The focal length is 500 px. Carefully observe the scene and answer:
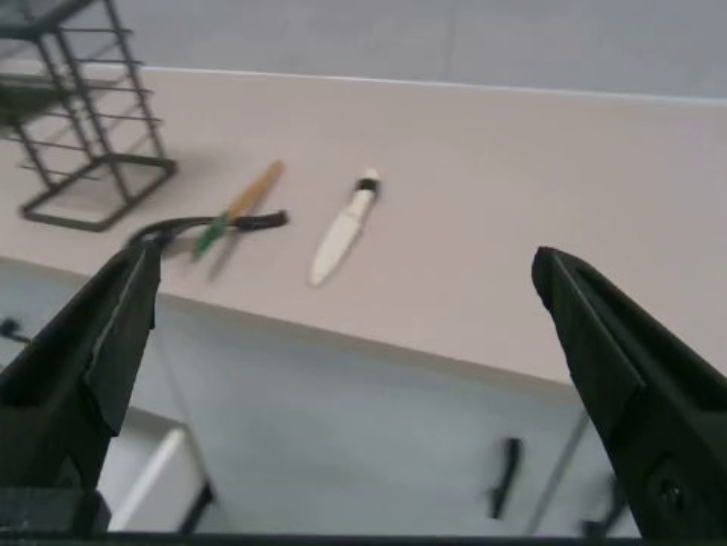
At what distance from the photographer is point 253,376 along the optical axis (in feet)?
1.607

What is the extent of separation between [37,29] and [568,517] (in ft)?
2.194

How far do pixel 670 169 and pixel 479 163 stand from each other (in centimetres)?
23.9

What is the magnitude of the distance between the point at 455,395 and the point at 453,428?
0.165ft

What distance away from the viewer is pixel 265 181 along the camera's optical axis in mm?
566

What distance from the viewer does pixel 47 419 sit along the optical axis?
6.7 centimetres

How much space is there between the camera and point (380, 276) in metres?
0.459

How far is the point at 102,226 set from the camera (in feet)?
1.613

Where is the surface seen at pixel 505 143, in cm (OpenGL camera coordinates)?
(19.4, 17.9, -70.6)

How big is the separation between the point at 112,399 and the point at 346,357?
353 millimetres

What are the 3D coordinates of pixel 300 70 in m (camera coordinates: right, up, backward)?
(-0.116, 0.371, -0.901)

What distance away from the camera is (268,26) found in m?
0.864

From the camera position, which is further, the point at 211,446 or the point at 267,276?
the point at 211,446

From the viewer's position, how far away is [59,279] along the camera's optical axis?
1.494 feet

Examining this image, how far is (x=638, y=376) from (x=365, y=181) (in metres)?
0.506

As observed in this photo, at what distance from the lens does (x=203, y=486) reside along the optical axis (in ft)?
2.288

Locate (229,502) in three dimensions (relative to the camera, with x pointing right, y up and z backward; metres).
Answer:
(-0.199, -0.341, -0.717)

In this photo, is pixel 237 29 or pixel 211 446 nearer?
pixel 211 446

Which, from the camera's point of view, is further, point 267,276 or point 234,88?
point 234,88

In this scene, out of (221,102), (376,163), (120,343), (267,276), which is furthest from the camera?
(221,102)

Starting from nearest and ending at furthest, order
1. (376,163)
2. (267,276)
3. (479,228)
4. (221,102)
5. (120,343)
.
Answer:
(120,343) → (267,276) → (479,228) → (376,163) → (221,102)

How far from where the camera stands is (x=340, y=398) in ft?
1.568

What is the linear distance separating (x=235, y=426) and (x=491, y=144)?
50.0cm
